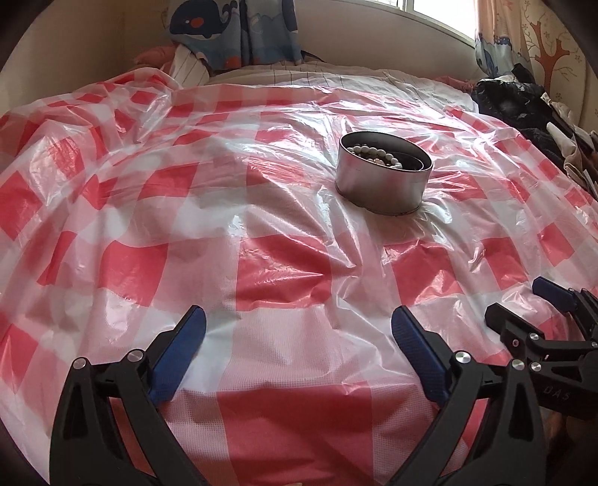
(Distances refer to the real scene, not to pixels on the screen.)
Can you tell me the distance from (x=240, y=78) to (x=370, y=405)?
0.84 metres

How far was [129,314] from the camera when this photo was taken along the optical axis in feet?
0.38

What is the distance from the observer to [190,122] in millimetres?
354

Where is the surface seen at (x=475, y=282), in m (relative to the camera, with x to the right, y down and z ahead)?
(0.143, 0.031, 0.143)

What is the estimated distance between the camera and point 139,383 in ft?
0.16

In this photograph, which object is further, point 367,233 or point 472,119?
point 472,119

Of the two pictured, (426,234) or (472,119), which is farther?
(472,119)

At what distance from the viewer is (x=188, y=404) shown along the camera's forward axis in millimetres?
79

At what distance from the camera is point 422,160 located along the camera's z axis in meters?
0.21

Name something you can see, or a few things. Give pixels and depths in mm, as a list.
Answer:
- round silver metal tin (382, 183): 185 mm
- red-and-white checked plastic sheet (283, 269): 141 mm

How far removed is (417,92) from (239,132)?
72.0cm

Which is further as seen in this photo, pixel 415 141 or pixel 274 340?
pixel 415 141

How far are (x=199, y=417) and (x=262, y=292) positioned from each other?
0.256 feet

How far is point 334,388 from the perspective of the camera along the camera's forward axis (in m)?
0.09

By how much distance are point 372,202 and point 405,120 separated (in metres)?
0.32

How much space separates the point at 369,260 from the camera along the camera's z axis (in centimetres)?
15.4

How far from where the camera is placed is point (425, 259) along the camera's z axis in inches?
6.24

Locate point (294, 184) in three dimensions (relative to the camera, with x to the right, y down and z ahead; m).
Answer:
(-0.002, -0.051, 0.196)
